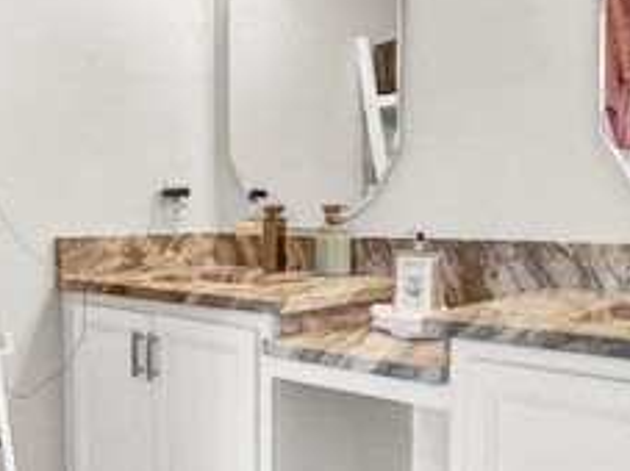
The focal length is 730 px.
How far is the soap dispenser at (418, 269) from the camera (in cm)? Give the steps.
Edge pixels: (418, 232), (418, 314)
Actual size ≈ 20.1 cm
Apparent size = 314 - 232 = 82 px
Distance from the camera = focal length × actual size / apparent size = 730 × 20.1 / 82 = 178.9 cm
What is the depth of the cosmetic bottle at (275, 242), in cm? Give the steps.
Edge pixels: (274, 203), (274, 273)
Actual size ≈ 22.9 cm
Apparent size = 273 - 203 = 70 px
Distance from the camera = focal length × actual size / apparent size = 730 × 22.9 / 70 = 238.8 cm
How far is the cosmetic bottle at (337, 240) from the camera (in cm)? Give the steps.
Edge pixels: (334, 203), (334, 275)
Actual size ≈ 22.6 cm
Apparent size = 275 - 203 = 72 px
Distance from the camera = focal length × actual size / apparent size = 730 × 22.6 / 72 = 229.1 cm
